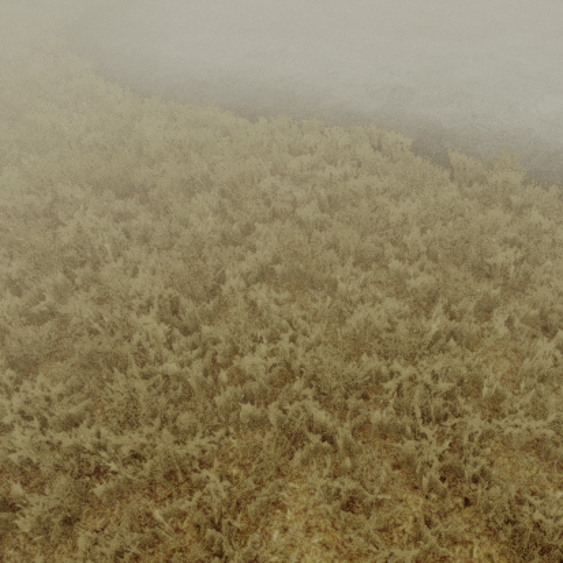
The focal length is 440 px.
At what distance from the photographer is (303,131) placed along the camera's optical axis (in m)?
8.99

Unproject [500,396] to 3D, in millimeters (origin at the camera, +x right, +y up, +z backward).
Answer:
(2320, -1208, -4226)

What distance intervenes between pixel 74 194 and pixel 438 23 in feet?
46.4

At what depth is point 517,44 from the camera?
13.4 metres

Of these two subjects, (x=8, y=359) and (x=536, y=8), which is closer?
(x=8, y=359)

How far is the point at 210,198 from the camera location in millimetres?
7103

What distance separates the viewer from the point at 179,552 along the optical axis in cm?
361

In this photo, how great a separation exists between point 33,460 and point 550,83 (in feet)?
43.2

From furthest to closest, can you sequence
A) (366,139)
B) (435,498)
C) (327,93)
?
(327,93)
(366,139)
(435,498)

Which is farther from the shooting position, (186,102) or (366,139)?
(186,102)

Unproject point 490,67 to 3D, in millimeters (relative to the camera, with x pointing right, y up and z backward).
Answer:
(5833, 5878, -12085)

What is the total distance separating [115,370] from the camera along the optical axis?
4.71 metres

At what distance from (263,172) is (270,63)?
720 cm

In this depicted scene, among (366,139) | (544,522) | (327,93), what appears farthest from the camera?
(327,93)

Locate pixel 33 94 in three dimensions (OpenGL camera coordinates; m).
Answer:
(-5.30, 3.99, -10.95)

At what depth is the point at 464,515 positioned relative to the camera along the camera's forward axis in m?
3.45

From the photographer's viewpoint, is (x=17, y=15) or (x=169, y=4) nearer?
(x=17, y=15)

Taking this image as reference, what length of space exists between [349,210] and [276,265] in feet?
4.32

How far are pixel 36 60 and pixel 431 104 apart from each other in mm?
10792

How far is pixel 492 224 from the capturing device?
19.5ft

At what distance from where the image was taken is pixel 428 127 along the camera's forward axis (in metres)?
9.40

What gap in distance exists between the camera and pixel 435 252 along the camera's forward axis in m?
5.96

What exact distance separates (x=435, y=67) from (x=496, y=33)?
13.4 ft
